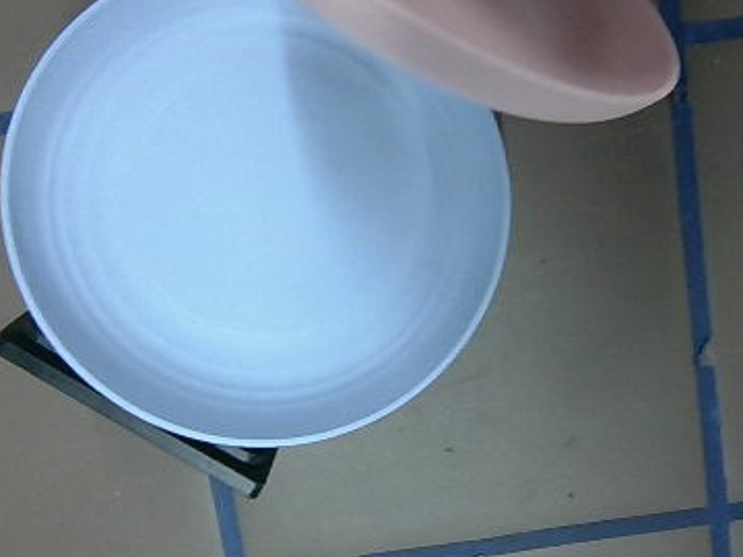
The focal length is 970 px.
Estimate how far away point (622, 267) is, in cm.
47.2
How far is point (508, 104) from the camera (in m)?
0.27
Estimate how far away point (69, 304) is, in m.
0.40
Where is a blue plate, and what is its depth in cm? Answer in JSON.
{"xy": [244, 203], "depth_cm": 43.2}
